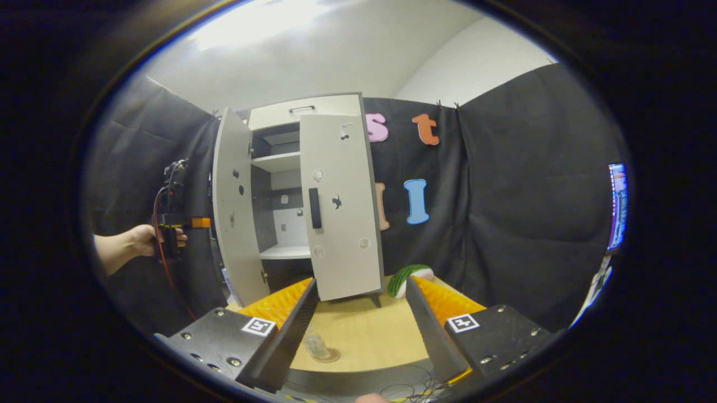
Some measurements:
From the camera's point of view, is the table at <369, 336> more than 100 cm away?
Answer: no
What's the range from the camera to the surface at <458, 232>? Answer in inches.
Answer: Its depth is about 44.3 in.
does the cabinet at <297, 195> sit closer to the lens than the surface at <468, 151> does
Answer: yes
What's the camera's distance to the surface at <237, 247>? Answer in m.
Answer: The surface at <237, 247> sits about 0.474 m away.
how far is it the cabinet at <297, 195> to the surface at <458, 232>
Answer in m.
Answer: It comes to 1.092 m.
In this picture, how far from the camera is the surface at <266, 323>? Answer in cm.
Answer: The depth is 6.5 cm.
